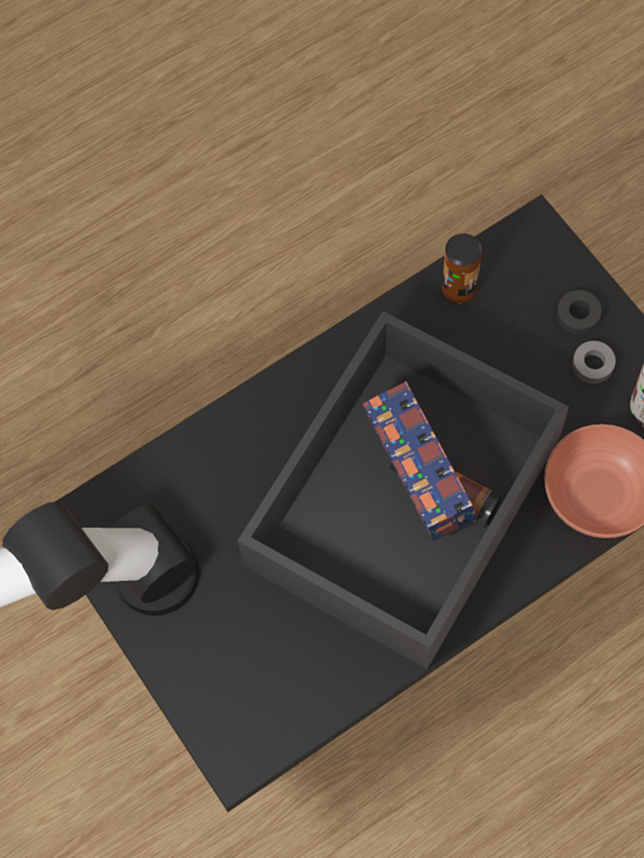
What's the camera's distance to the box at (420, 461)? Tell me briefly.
The camera is 229 cm from the box at (420, 461).

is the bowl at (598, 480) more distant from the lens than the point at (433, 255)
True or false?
false

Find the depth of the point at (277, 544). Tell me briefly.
Estimated at 238 cm.

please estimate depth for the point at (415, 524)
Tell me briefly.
Approximately 238 cm.

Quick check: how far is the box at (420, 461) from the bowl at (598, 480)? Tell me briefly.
Straight line: 29 cm.

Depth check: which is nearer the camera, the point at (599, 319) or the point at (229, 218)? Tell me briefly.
The point at (599, 319) is nearer the lens.

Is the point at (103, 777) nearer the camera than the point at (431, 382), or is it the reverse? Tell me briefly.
The point at (431, 382) is nearer the lens.

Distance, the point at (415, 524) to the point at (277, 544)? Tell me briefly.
The distance is about 20 cm.

